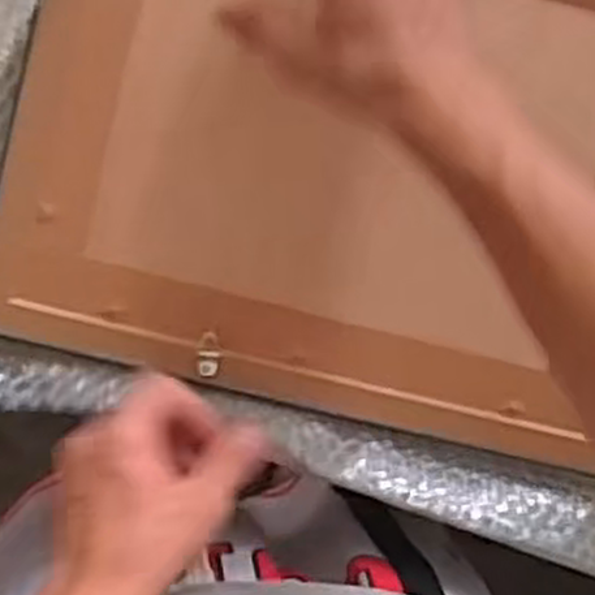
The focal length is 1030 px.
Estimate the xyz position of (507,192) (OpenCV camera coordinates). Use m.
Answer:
(0.085, -0.043, 0.417)

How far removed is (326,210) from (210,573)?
0.678 ft

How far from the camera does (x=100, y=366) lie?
0.549 m

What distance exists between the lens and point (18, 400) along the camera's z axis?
53.4 centimetres

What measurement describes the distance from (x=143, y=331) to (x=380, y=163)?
0.517 ft

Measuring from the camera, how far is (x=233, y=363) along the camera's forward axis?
552 millimetres

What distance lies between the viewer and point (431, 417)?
55.1 centimetres

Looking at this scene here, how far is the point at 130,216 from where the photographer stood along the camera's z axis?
55.8 centimetres

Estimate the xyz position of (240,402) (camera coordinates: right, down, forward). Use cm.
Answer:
(-3.0, 5.5, 53.4)

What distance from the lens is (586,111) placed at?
553 mm

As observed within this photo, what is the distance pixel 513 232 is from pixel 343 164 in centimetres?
17.2

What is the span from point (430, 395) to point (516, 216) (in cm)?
16.5

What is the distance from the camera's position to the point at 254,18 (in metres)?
0.503

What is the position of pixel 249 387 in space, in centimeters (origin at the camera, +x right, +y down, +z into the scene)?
(-2.6, 4.8, 55.2)

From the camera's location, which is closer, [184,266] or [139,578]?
[139,578]

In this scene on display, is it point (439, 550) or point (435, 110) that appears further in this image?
point (439, 550)

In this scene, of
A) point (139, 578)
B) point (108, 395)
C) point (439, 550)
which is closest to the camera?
point (139, 578)

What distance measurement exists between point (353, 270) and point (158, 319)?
0.111 m

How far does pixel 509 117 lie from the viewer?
1.464 feet

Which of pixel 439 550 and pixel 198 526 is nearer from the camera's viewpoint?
pixel 198 526

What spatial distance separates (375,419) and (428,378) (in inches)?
1.45

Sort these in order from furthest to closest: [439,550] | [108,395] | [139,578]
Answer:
[439,550] > [108,395] > [139,578]

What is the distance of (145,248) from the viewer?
1.837 feet
